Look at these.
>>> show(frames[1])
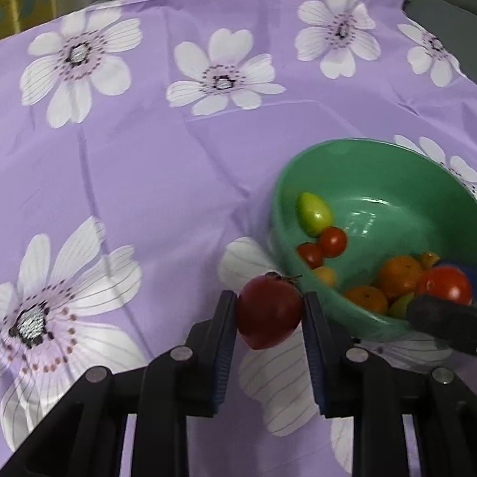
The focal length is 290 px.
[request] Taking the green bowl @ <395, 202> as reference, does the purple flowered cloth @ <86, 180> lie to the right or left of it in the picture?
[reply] left
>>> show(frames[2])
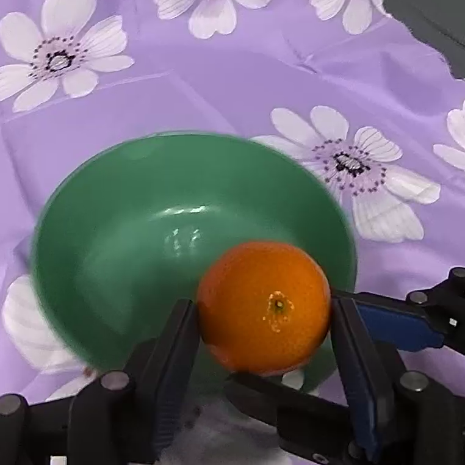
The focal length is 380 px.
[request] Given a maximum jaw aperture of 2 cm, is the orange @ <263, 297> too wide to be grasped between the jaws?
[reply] yes
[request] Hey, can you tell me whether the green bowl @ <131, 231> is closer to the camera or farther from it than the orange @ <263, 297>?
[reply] farther
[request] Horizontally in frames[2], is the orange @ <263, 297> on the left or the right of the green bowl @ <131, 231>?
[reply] right
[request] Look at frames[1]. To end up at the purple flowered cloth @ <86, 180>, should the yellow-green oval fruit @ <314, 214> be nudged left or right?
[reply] left
